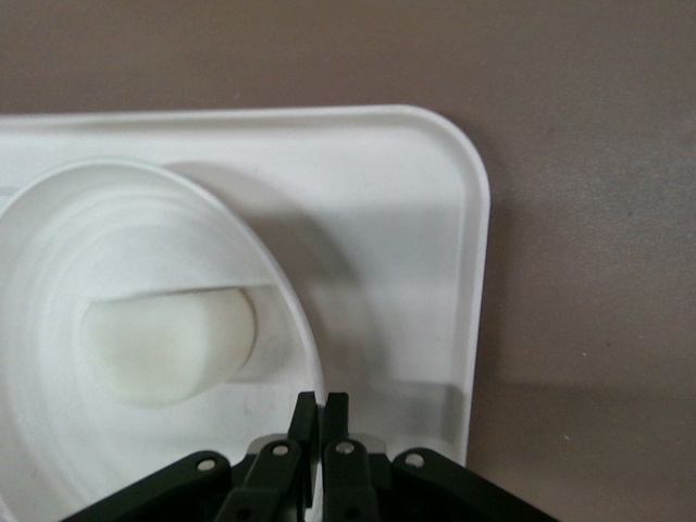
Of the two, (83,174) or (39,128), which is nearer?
(83,174)

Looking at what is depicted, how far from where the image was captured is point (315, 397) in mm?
160

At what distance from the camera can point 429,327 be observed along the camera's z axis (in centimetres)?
16.2

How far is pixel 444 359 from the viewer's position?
16.1 centimetres

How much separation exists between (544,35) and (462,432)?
14.7 centimetres

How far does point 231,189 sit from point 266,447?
11.1cm

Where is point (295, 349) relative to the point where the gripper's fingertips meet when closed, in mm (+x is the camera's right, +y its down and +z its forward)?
(-12, -23, 13)

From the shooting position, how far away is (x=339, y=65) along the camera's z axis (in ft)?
0.552

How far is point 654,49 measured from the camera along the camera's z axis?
0.446 feet

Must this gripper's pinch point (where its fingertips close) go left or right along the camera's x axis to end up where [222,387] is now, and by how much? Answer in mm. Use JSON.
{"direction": "left", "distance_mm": 47}

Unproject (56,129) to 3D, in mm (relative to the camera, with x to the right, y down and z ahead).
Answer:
(-149, -67, 210)

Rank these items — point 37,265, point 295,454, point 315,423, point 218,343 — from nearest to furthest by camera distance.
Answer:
1. point 295,454
2. point 315,423
3. point 218,343
4. point 37,265

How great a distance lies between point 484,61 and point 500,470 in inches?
6.09

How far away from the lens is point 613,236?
0.144m

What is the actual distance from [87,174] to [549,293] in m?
0.194

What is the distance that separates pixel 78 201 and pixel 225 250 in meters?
0.073

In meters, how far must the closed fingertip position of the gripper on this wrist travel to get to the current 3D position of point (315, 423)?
0.022

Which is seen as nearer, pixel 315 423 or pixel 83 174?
pixel 315 423

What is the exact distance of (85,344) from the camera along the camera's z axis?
0.162m

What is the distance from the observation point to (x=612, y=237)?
14.4 cm

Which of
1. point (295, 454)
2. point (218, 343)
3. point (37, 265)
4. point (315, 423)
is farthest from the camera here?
point (37, 265)

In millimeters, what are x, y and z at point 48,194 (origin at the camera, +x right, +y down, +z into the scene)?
(-134, -30, 185)

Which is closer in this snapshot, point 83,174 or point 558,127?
point 558,127

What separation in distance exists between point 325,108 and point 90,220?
122mm

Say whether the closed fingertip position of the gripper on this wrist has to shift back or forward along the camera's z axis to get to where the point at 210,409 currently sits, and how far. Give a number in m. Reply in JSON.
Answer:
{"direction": "forward", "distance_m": 0.029}

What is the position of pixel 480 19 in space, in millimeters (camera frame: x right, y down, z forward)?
(47, -88, 151)

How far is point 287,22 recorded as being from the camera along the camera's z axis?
173 millimetres
